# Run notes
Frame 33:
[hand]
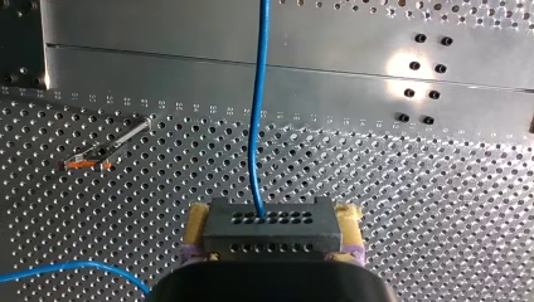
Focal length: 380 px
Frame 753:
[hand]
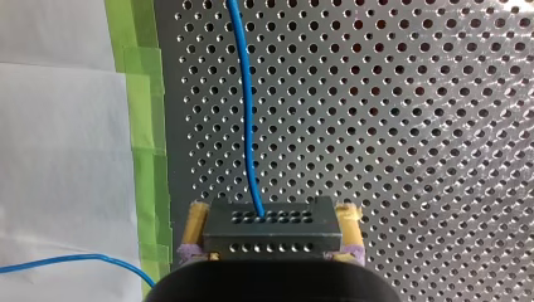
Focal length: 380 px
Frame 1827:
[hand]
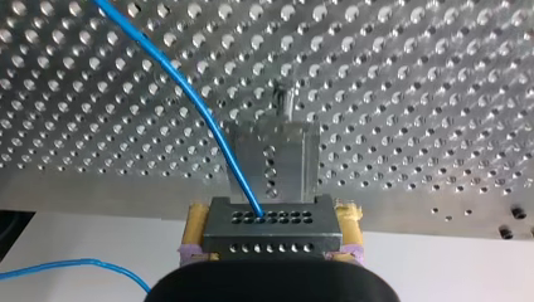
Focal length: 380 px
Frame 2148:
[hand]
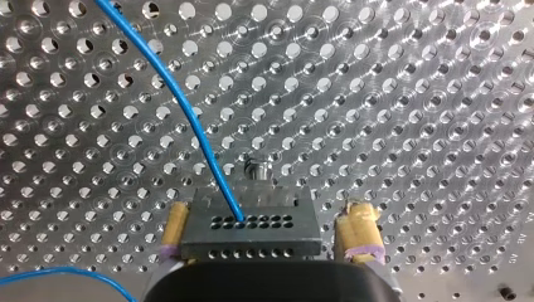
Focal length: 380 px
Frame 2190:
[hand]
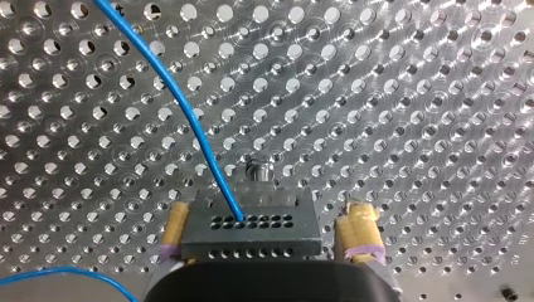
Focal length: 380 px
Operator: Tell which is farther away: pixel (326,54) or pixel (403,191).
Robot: pixel (403,191)
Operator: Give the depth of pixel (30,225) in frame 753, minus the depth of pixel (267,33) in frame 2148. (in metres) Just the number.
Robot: 0.296
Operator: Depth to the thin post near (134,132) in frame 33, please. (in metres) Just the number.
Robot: 0.409
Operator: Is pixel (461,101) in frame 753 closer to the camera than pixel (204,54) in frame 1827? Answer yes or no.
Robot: no
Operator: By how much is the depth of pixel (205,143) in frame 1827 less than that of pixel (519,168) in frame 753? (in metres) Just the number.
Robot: 0.050
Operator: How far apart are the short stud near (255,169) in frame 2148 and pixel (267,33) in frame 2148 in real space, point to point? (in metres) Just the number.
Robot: 0.086
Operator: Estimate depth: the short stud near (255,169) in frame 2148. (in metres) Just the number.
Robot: 0.252
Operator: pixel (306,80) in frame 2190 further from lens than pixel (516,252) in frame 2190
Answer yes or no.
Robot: no
